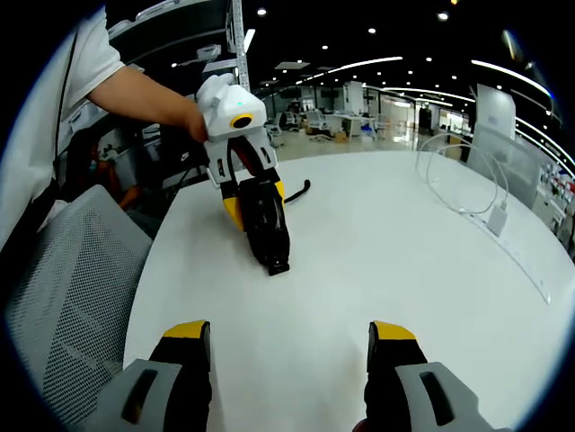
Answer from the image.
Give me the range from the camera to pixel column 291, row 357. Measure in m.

About 0.129 metres from the camera.

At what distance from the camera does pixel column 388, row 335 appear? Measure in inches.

Estimated at 3.1 inches.

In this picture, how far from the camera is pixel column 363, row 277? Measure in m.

0.190 metres.

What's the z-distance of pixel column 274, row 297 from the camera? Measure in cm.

About 18.2 centimetres from the camera.

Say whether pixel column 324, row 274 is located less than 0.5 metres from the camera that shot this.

yep

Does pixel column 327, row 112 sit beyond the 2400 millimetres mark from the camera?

yep

